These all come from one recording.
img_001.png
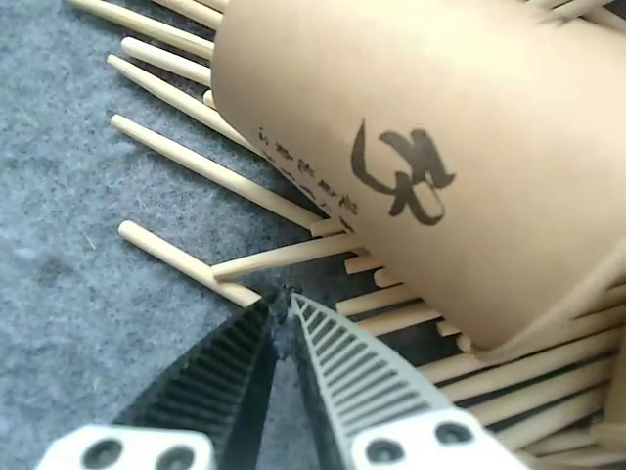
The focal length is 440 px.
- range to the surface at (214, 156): 14.4 cm
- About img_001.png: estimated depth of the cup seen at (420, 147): 8.2 cm
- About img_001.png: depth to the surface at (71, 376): 13.3 cm
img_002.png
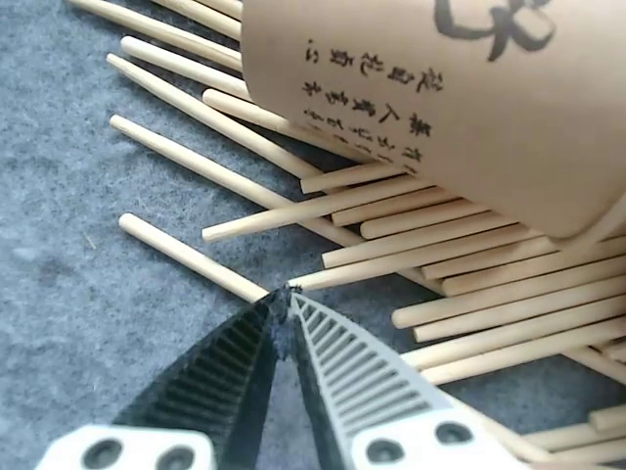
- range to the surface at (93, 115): 14.5 cm
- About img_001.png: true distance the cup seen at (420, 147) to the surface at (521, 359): 8.6 cm
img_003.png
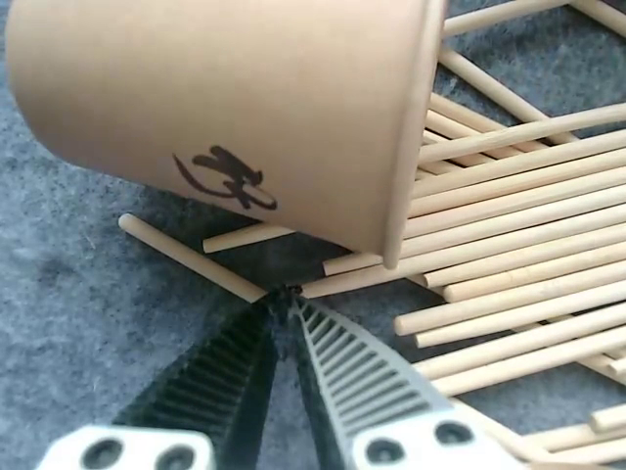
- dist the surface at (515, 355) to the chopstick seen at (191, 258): 10.0 cm
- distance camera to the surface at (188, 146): 8.5 cm
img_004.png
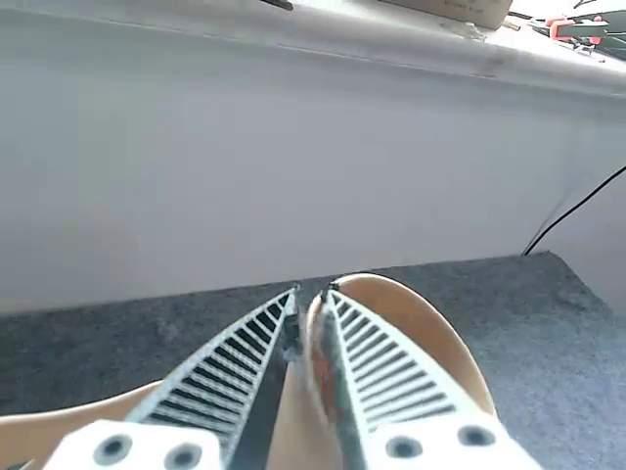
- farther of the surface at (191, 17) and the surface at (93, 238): The surface at (93, 238)
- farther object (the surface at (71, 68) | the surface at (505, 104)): The surface at (505, 104)
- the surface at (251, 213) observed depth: 39.3 cm
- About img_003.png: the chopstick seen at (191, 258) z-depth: 13.5 cm
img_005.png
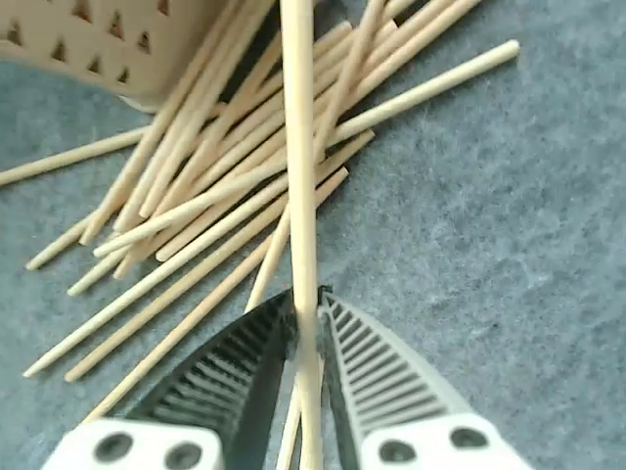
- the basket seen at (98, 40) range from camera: 14.6 cm
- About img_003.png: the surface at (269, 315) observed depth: 11.5 cm
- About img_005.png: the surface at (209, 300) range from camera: 19.9 cm
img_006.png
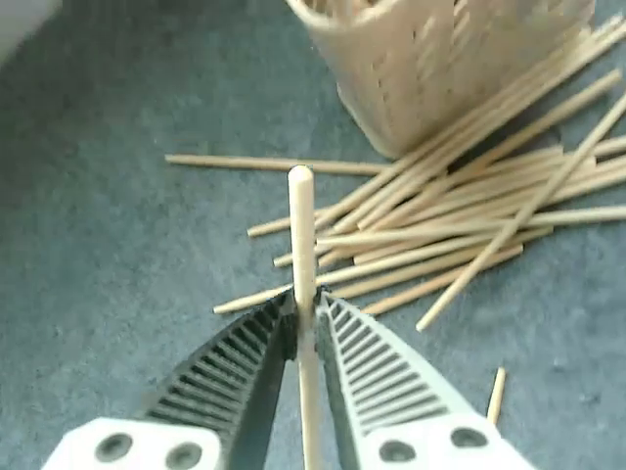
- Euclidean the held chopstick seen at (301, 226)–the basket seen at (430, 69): 10.5 cm
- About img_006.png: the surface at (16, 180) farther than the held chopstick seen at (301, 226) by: 23.6 cm
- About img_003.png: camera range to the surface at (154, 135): 8.6 cm
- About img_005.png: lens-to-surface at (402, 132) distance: 17.7 cm
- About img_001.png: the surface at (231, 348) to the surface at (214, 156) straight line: 6.9 cm
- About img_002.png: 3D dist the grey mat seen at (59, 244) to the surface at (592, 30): 14.7 cm
